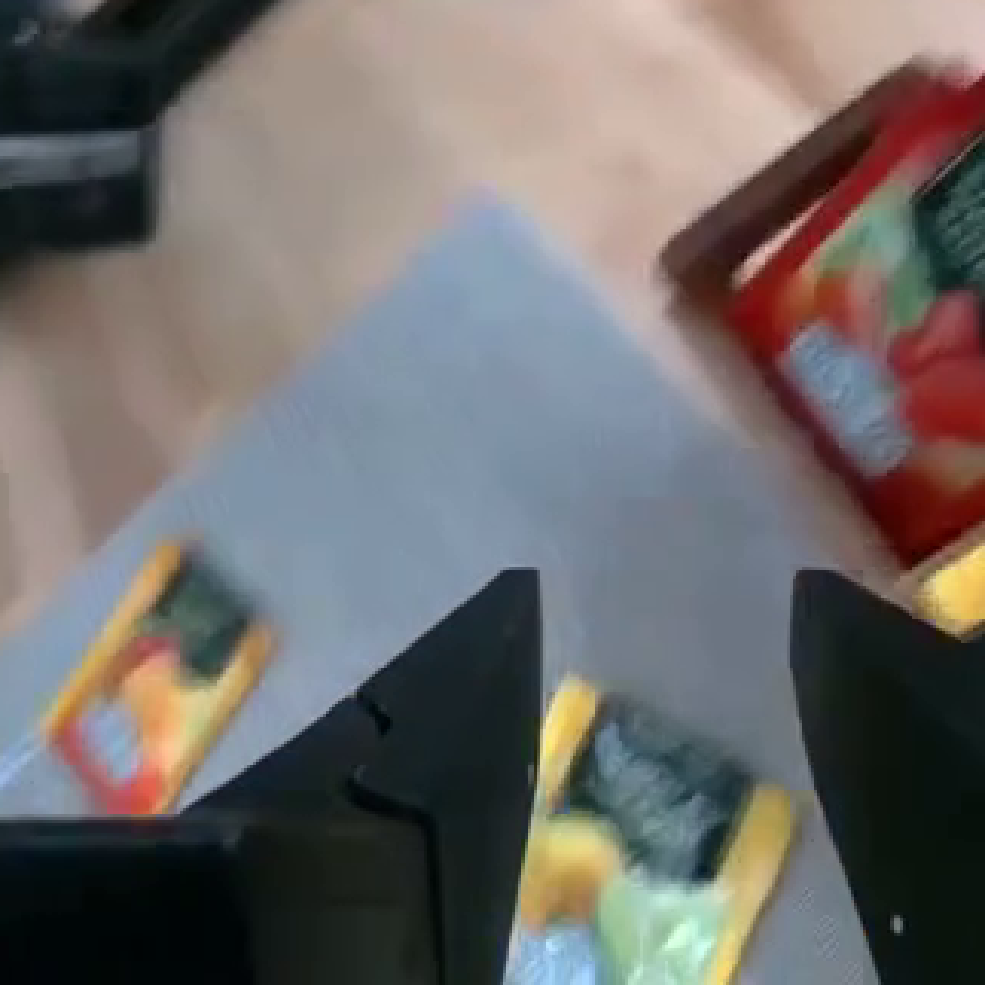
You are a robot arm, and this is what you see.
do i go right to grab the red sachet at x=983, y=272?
Yes.
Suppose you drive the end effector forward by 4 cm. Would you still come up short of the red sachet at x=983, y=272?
Yes.
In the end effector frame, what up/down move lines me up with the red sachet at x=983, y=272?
Up 2.2 cm.
